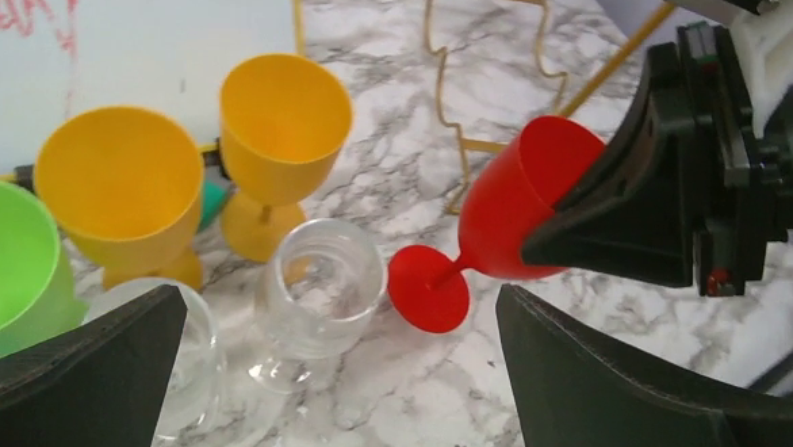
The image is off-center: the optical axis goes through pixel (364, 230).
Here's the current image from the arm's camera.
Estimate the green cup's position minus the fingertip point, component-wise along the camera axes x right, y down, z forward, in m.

(-0.211, 0.012, 0.165)

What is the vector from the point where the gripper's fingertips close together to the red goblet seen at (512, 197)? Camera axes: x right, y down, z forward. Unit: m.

(0.086, -0.037, 0.137)

